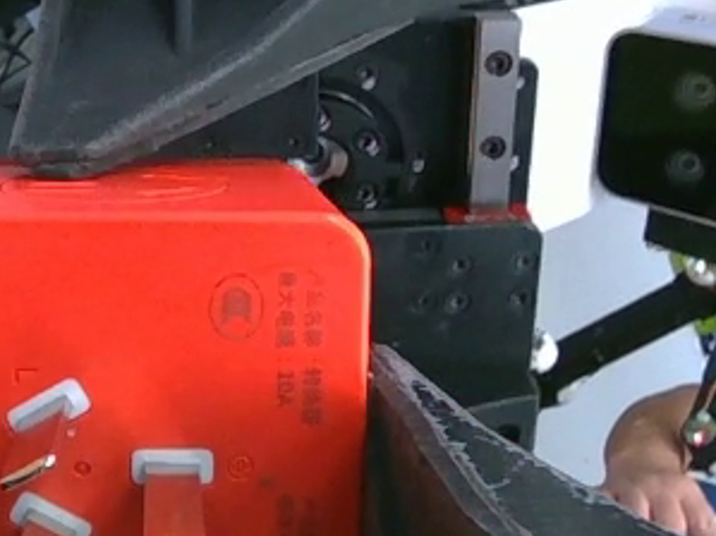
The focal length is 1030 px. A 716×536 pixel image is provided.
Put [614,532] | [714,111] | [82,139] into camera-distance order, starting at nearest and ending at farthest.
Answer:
[614,532] → [82,139] → [714,111]

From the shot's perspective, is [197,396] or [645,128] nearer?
[197,396]

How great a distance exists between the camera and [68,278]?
11.0 centimetres

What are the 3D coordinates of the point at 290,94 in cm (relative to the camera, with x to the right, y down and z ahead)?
(-1.5, -3.7, 21.7)

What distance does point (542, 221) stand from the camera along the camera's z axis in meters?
0.25

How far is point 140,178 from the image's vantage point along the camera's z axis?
0.14 m

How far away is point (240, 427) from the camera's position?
0.385 feet

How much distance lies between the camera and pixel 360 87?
0.775ft

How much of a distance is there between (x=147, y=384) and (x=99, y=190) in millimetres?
27

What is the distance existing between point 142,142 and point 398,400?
0.05 m

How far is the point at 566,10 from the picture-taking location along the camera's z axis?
9.29 inches

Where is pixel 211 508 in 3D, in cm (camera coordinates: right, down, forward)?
(-1.7, 2.7, 11.8)

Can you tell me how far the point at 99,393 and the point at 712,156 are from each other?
17.1 centimetres

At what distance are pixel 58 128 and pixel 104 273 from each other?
0.04m

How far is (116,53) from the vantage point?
0.531 feet

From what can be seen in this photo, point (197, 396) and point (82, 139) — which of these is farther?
point (82, 139)

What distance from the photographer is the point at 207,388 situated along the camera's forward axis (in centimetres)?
11.6

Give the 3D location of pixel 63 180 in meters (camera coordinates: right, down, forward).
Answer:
(-0.040, -0.012, 0.135)

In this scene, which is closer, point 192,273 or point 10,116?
point 192,273

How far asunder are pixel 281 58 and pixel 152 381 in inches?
2.69

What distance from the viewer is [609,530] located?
9.0 cm

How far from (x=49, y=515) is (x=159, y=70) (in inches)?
2.87

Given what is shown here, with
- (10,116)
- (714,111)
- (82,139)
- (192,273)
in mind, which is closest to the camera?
(192,273)
